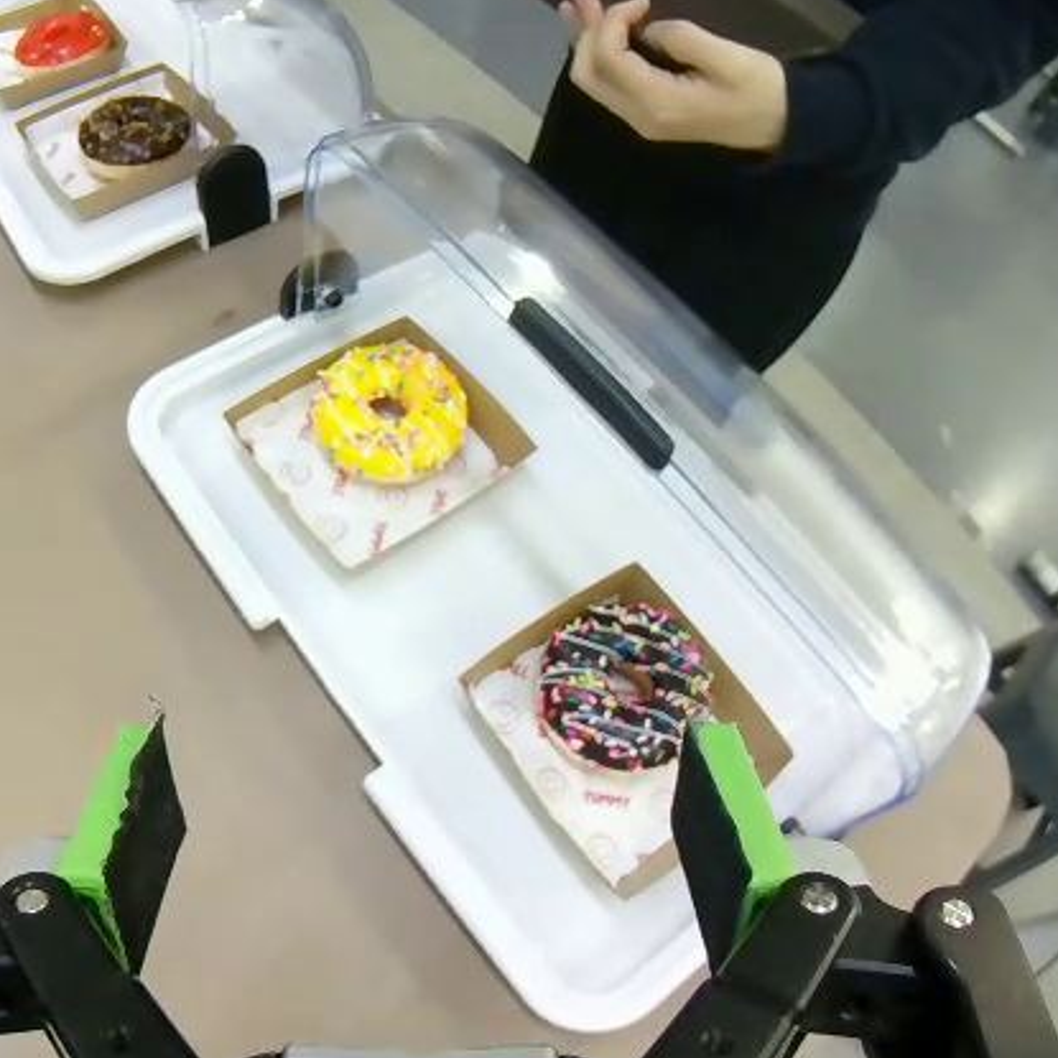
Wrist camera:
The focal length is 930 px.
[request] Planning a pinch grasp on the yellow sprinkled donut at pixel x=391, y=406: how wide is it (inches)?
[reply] About 3.7 inches.
